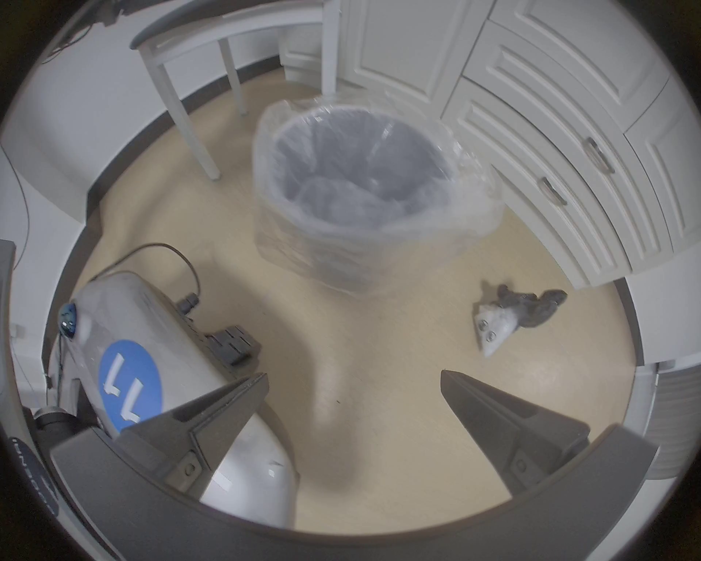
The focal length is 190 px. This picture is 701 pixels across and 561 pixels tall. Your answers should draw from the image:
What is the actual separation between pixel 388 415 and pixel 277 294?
337 millimetres

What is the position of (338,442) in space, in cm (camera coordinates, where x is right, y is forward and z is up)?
(-2.2, 30.8, -32.3)

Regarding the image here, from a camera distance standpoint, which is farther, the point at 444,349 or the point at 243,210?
the point at 243,210

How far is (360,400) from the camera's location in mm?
335

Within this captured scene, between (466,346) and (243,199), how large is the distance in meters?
0.654

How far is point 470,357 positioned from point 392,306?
0.225m

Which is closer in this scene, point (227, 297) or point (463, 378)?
point (463, 378)

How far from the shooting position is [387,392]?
342 millimetres

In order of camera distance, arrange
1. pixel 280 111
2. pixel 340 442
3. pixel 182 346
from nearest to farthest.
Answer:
1. pixel 182 346
2. pixel 280 111
3. pixel 340 442

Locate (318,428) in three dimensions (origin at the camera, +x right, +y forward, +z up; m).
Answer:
(-0.061, 0.313, -0.291)

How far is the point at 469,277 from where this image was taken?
0.424 metres

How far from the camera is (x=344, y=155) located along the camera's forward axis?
0.255 m

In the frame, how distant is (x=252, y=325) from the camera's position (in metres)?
0.354

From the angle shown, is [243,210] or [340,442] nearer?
[340,442]

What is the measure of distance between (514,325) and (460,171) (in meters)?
0.345

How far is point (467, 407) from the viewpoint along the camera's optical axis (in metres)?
0.065

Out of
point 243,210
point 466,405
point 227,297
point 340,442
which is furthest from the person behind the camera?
point 243,210

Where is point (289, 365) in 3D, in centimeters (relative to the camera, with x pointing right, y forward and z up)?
(-11.8, 34.2, -16.5)

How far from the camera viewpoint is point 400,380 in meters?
0.351

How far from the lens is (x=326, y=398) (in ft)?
1.086

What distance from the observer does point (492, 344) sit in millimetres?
339

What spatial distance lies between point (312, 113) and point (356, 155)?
0.088m

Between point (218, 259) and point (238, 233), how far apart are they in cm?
7.6
